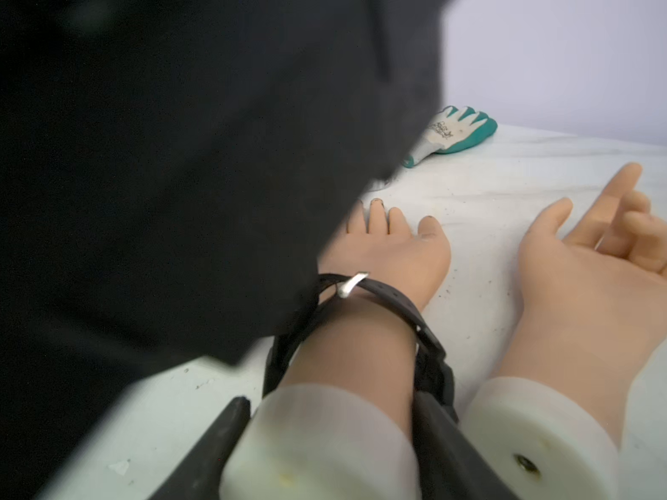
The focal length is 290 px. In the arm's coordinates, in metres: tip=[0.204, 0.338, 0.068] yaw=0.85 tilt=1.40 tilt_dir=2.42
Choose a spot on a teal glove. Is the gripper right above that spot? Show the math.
Teal glove: pixel (456, 131)
Spot straight below the gripper: (332, 474)
Offset right in the picture ~ 0.187 m
Offset up in the picture ~ 0.393 m
Picture right, in the arm's axes = (cos(yaw), sin(yaw)) = (cos(0.85), sin(0.85)) = (0.660, 0.751)
Picture up, in the arm's axes = (-sin(yaw), cos(yaw)) = (-0.751, 0.660)
Move = offset right * picture right + offset up * picture up = 0.187 * (0.660, 0.751) + 0.393 * (-0.751, 0.660) = (-0.172, 0.400) m
Target = tip + move = (0.204, 0.338) + (-0.172, 0.400) = (0.032, 0.738) m
Distance to move = sqrt((-0.172)**2 + 0.400**2) = 0.435 m
Lined up (within 0.02 m)? 0.435 >= 0.02, so no
